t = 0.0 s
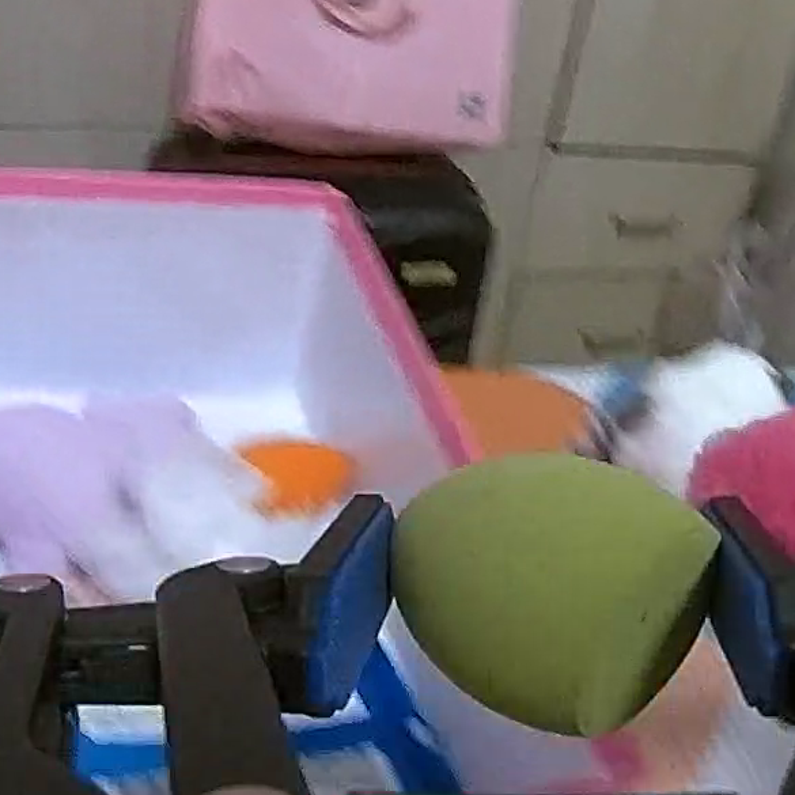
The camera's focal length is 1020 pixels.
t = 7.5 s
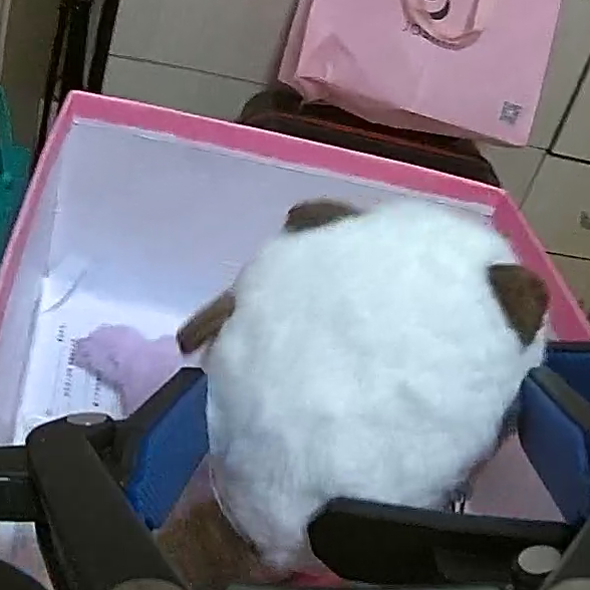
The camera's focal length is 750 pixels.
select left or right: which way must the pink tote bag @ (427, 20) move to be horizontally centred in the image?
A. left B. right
A
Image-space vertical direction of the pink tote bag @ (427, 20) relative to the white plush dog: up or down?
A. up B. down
A
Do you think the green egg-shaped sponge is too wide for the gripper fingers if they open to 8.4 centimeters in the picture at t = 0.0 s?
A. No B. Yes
A
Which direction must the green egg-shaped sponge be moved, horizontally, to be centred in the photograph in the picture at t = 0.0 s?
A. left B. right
A
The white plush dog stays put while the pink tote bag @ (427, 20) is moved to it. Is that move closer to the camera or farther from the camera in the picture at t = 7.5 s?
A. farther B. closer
B
